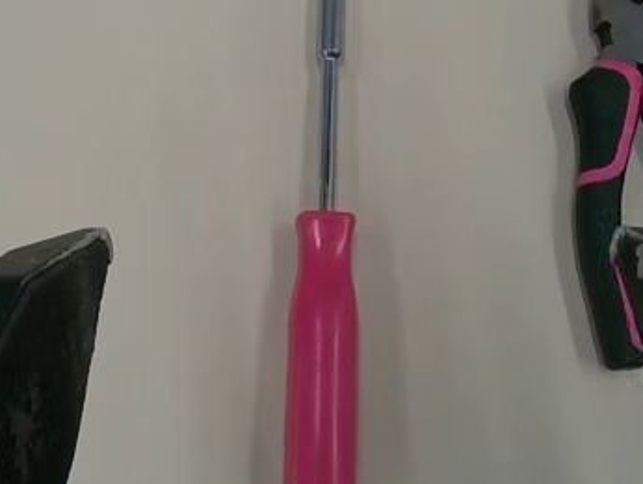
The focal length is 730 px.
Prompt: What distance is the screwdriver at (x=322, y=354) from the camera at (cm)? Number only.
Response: 21

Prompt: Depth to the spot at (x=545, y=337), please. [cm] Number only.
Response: 24

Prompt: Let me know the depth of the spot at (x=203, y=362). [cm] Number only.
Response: 23

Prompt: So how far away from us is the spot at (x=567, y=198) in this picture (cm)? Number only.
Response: 25

